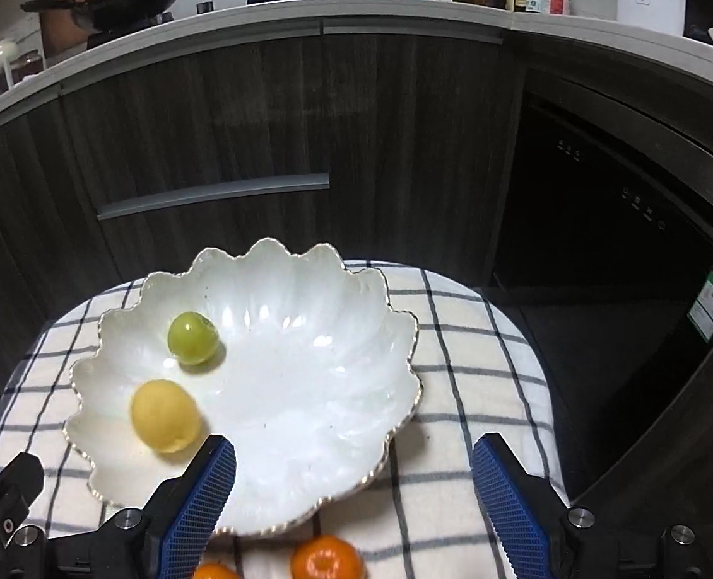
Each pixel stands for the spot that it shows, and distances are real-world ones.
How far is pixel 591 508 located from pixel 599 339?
285mm

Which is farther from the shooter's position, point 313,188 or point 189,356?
point 313,188

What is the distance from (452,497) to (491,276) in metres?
0.798

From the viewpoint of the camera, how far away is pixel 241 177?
2.653ft

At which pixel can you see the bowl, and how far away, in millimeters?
(347,406), 302 millimeters

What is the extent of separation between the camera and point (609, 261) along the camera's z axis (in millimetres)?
482

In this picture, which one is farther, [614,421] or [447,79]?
[447,79]

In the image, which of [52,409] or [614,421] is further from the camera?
[614,421]

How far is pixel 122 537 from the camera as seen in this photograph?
2.29 inches

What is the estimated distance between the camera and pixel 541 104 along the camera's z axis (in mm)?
613

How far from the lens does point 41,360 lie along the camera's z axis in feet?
1.158

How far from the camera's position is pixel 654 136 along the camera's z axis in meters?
0.345

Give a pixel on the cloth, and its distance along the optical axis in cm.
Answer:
[474,355], 35.3 cm

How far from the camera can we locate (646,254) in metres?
0.397

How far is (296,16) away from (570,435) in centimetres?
91.3

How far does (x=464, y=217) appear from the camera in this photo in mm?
906

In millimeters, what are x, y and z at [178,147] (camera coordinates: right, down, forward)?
(-380, -319, 744)

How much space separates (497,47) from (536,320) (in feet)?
1.882

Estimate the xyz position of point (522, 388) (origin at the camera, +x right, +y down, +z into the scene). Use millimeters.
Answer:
(150, 86, 321)
